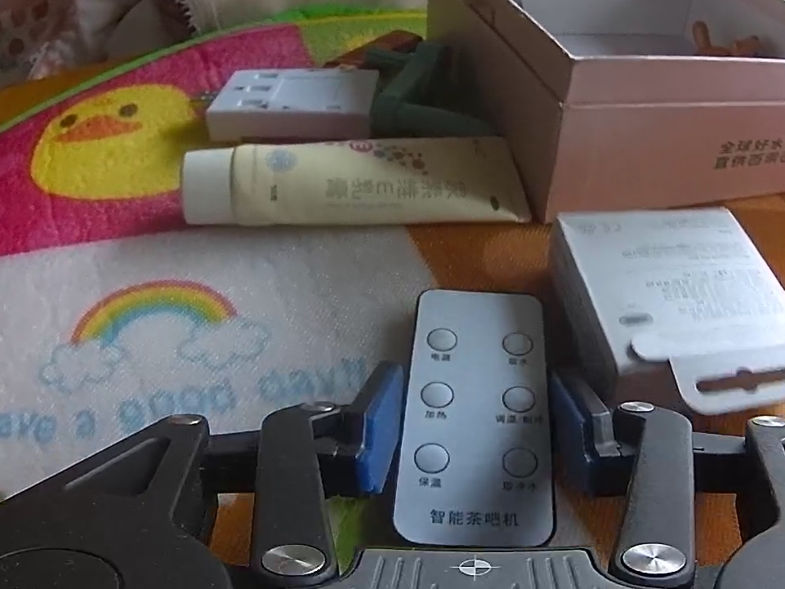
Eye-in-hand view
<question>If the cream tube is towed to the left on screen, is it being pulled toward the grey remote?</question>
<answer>No.</answer>
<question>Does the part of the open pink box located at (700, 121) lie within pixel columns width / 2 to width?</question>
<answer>Yes.</answer>
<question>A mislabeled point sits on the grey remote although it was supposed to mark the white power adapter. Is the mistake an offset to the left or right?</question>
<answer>Right.</answer>
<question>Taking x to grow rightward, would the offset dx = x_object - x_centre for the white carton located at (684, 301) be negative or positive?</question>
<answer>Positive.</answer>
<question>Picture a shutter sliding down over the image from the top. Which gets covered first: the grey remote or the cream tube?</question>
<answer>The cream tube.</answer>
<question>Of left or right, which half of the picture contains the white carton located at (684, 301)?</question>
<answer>Right.</answer>
